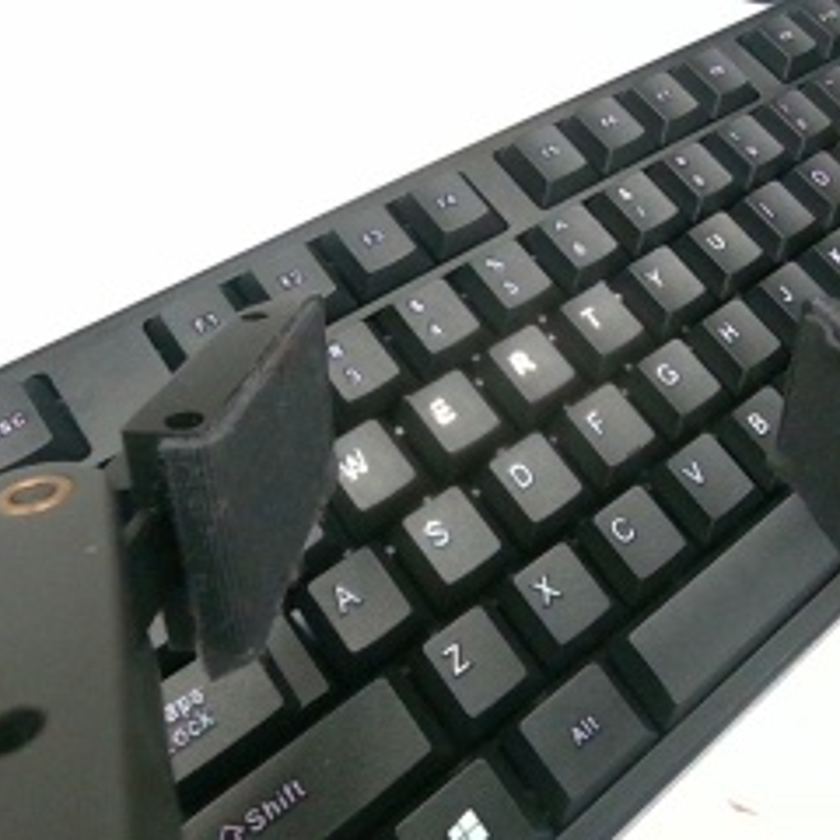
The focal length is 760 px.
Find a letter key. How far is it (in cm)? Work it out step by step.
Location: (502, 376)
Edges: (505, 341), (551, 402)
Size in the image = sqrt((551 - 505)^2 + (402 - 341)^2) = 76 px
Actual size ≈ 1.5 cm
Depth = focal length * actual size / size in the image = 760 * 1.5 / 76 = 15.0 cm
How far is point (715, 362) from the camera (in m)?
0.159
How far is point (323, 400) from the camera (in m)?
0.106
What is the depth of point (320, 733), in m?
0.117
